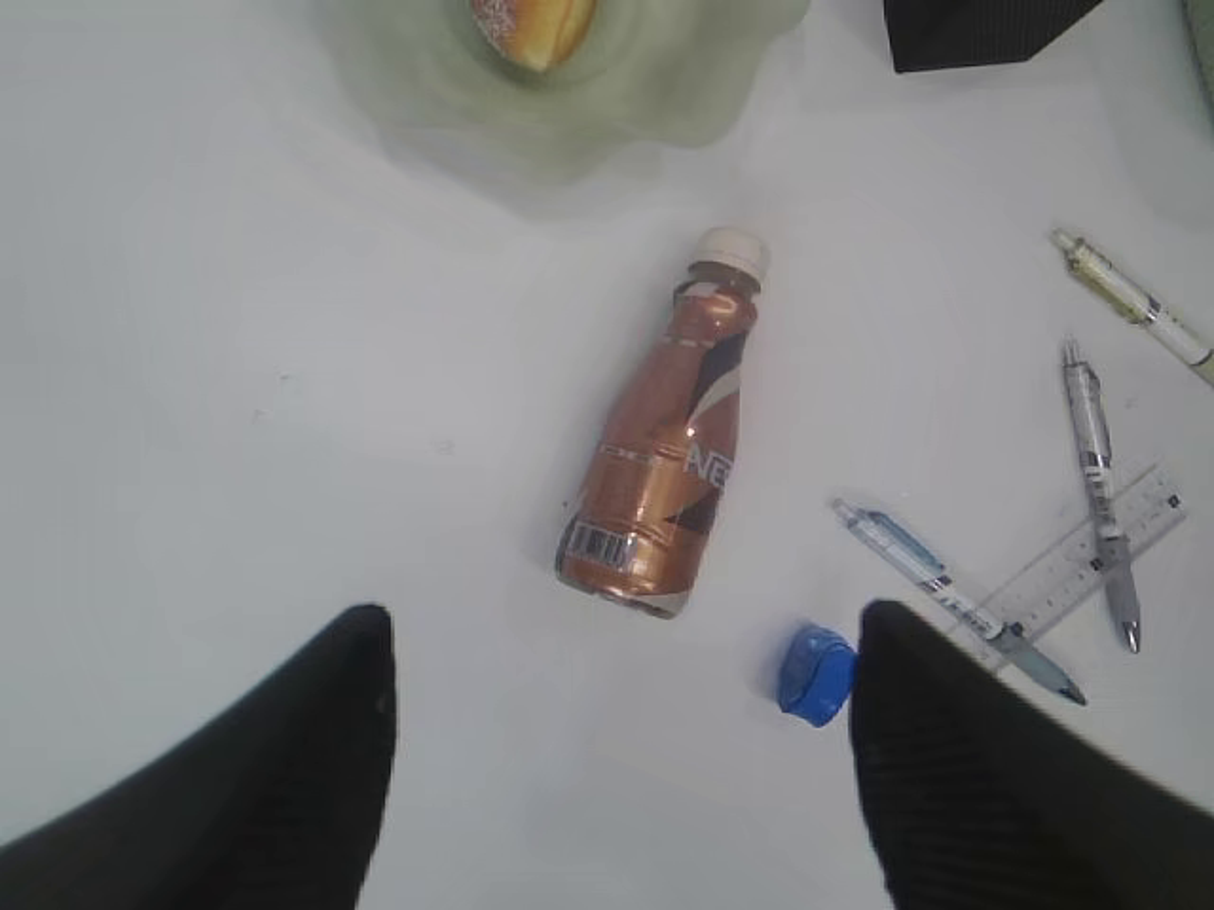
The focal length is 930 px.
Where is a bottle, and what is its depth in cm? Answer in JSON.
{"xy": [634, 539], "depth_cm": 36.1}
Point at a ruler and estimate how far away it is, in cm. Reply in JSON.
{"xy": [1059, 579], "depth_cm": 43.6}
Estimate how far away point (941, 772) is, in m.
0.093
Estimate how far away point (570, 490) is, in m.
0.415
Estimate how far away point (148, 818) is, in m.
0.073
